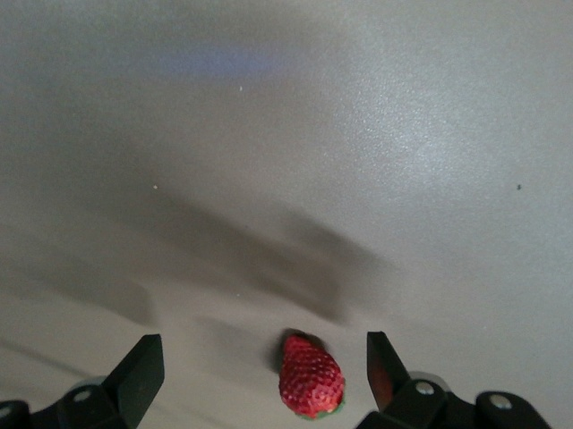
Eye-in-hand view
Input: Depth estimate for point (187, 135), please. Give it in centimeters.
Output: approximately 14.0 centimeters
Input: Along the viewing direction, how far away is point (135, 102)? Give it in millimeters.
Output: approximately 135 millimeters
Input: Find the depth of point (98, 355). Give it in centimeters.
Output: approximately 18.0 centimeters
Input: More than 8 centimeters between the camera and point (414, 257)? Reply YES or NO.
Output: YES
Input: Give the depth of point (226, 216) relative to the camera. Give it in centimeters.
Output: approximately 15.3 centimeters
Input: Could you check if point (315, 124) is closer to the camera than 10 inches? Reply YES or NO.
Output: YES
